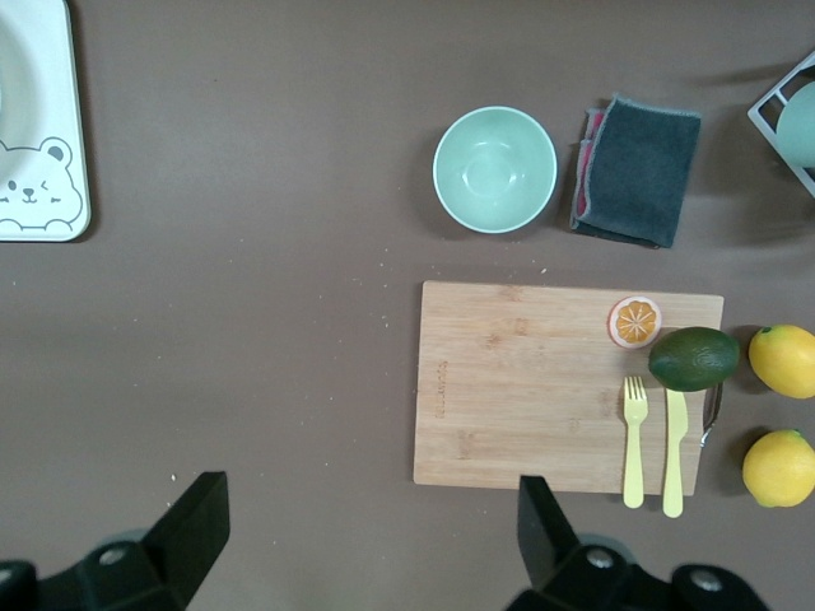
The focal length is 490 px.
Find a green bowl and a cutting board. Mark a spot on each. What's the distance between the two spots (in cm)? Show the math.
Green bowl: pixel (497, 162), depth ≈ 50.7 cm
Cutting board: pixel (518, 393), depth ≈ 55.3 cm
Gap across the image ≈ 24.9 cm
Depth gap = 55.3 − 50.7 = 4.6 cm
Total distance = √(gap across the image² + depth gap²) = √(24.9² + 4.6²) = 25.3 cm
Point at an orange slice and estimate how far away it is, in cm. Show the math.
Pixel: (634, 321)
Edge pixels: (609, 322), (661, 322)
Span in pixels = 661 − 609 = 52 px
Real span ≈ 5.7 cm
Depth = focal length × real span / span in pixels = 490 × 5.7 / 52 = 53.7 cm
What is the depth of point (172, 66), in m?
0.516
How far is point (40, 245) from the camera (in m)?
0.550
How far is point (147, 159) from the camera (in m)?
0.533
